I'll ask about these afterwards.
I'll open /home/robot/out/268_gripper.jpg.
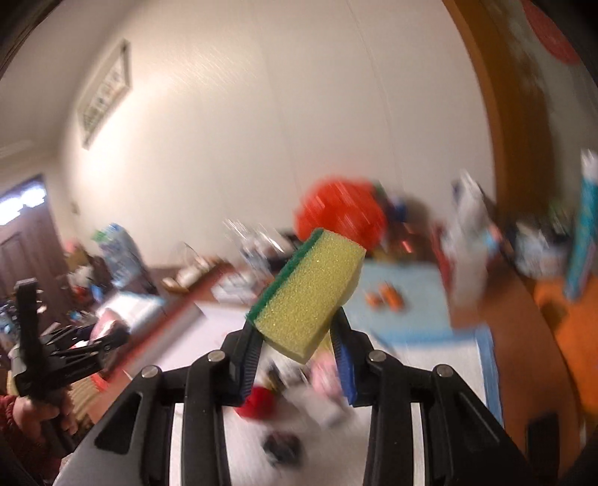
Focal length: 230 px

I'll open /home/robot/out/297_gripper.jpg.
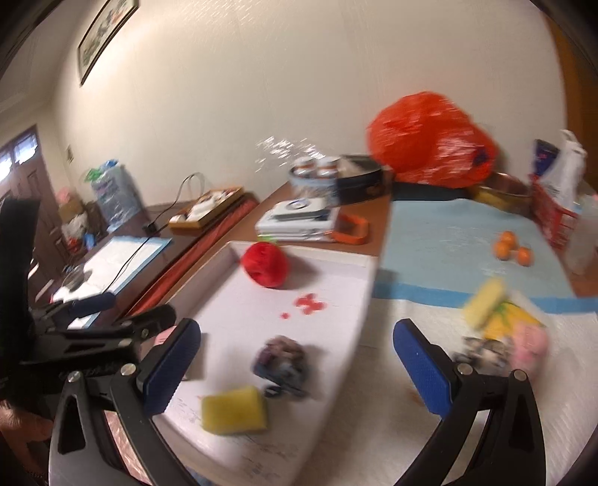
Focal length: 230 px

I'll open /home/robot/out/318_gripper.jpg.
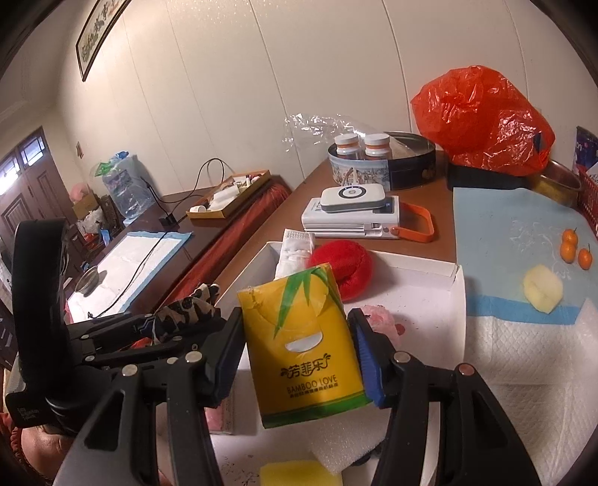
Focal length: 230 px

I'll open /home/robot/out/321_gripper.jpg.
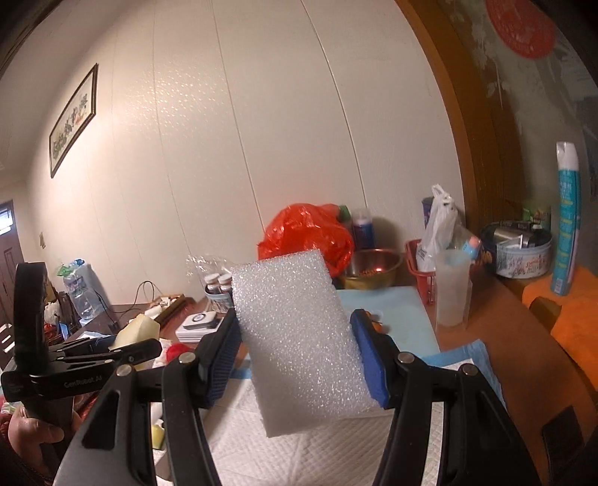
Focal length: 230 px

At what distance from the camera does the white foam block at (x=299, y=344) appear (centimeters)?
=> 11
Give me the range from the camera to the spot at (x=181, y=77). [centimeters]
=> 72
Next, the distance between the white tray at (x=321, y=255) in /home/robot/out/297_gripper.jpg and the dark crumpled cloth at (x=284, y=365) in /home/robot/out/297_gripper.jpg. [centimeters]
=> 17
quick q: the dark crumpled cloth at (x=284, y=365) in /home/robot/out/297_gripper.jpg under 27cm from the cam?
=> Yes
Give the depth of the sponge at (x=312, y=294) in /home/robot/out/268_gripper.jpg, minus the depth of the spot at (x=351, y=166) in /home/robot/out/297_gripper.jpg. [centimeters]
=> -44
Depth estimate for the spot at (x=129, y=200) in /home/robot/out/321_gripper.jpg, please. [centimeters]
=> 98
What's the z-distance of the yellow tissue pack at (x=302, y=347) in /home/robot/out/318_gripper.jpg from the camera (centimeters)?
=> 10
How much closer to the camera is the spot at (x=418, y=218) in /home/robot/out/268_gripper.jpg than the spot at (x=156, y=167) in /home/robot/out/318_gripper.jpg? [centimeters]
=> 38
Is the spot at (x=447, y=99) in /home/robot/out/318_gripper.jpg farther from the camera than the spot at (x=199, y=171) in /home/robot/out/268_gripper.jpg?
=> No
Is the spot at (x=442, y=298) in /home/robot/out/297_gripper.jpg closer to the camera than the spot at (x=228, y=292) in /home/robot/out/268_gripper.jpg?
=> Yes
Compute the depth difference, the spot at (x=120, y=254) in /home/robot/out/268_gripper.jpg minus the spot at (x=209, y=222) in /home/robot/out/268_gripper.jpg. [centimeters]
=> 31
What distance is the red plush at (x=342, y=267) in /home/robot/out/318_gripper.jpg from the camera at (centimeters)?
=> 23
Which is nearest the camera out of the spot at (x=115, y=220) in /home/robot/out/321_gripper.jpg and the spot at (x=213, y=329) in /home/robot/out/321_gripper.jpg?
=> spot at (x=213, y=329) in /home/robot/out/321_gripper.jpg
